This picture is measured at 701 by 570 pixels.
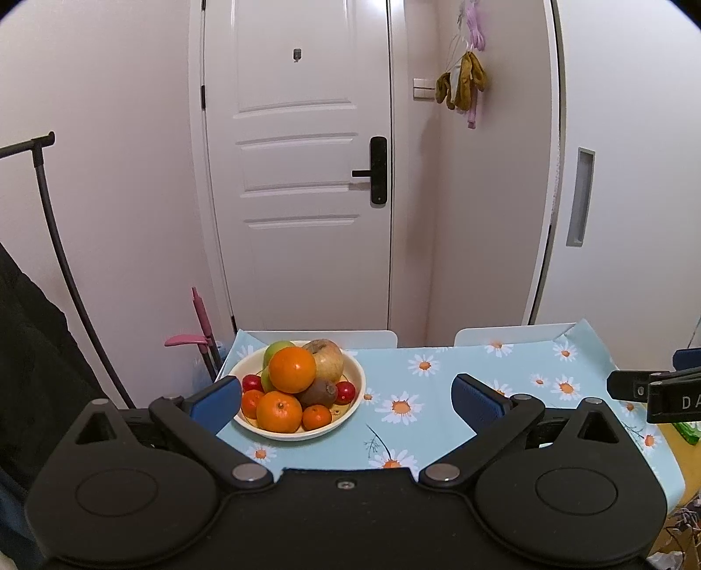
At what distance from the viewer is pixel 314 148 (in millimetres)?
1192

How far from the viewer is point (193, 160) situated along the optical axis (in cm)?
117.7

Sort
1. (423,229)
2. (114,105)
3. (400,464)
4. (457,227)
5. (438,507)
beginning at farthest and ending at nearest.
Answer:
(423,229) → (457,227) → (114,105) → (400,464) → (438,507)

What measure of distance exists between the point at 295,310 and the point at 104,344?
3.054ft

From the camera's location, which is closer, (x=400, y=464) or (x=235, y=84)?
(x=400, y=464)

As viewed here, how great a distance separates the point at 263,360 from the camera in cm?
51.0

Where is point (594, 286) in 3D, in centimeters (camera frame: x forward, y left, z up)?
(57.9, -55.2, 4.0)

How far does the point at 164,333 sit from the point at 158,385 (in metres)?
0.187

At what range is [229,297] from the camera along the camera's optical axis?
149.6 cm

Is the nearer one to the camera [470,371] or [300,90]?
[470,371]

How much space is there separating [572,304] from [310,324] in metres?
1.184

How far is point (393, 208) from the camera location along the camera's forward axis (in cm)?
130.0

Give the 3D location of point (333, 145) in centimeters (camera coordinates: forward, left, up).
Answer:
(118.4, 5.4, 62.1)

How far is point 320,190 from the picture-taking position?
126.9 cm

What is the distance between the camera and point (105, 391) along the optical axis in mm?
682

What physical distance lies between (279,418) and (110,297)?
0.693 meters

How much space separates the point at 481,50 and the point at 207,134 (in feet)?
3.537

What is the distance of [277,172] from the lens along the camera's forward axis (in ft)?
4.050

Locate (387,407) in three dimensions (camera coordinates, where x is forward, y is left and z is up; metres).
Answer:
(0.443, -0.057, -0.146)

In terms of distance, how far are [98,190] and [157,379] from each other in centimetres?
63.9

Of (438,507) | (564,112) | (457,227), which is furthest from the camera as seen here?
(457,227)

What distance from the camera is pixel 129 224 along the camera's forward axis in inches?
31.74

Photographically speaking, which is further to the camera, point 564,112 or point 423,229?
point 423,229
